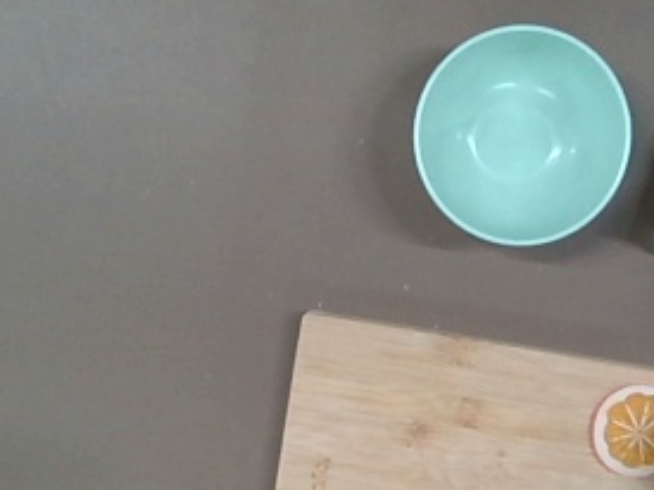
**Question:** Report the depth value at the spot at (x=260, y=132). In inches, please.
**Answer:** ~22.6 in

**Question:** Find the depth of the spot at (x=239, y=91). In inches, please.
**Answer:** ~22.6 in

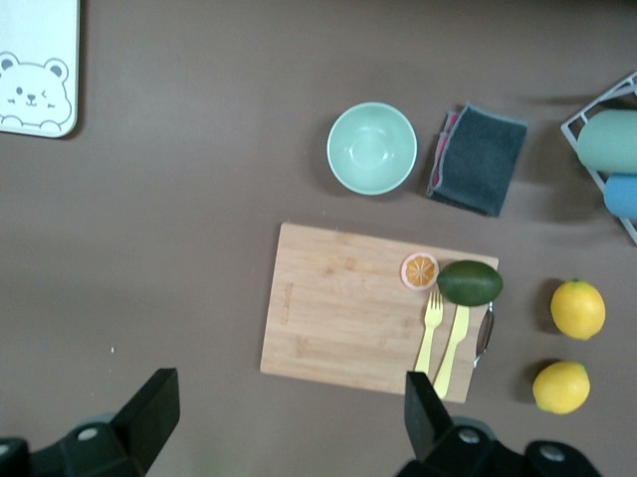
**Question:** Report the depth value at the bear drawing near (x=29, y=84). In inches, please.
**Answer:** ~21.9 in

**Question:** Find the depth of the board near (x=337, y=308). In inches, please.
**Answer:** ~23.1 in

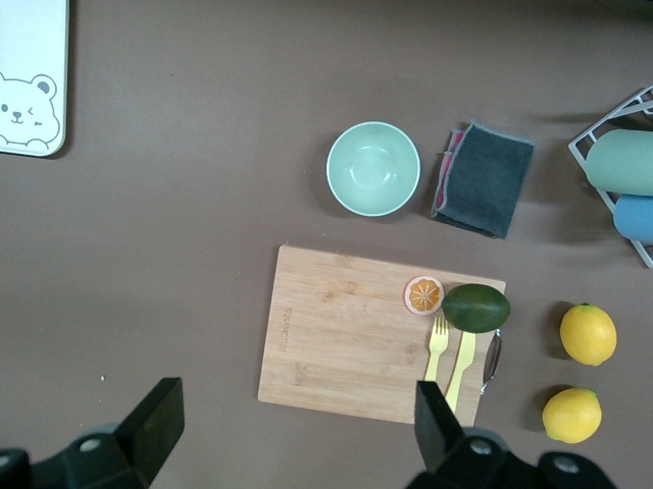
**Question:** Report the depth value at the cutting board near (x=346, y=337). In inches, please.
**Answer:** ~22.7 in

**Question:** Find the depth of the spot at (x=5, y=277). In inches, please.
**Answer:** ~22.9 in

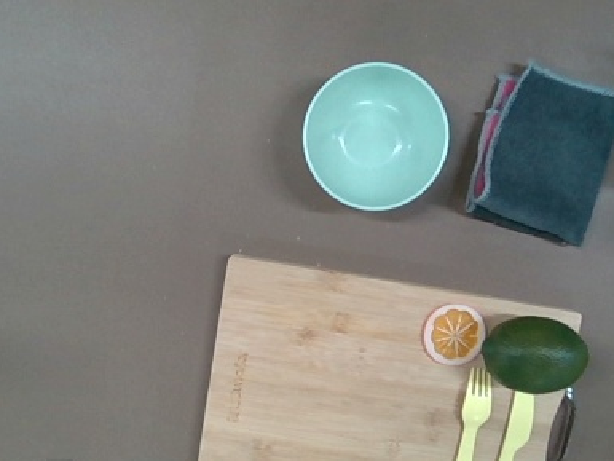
**Question:** Report the depth value at the wooden cutting board near (x=332, y=390). In inches, please.
**Answer:** ~22.4 in

**Question:** Find the depth of the spot at (x=329, y=428). In inches, please.
**Answer:** ~22.5 in

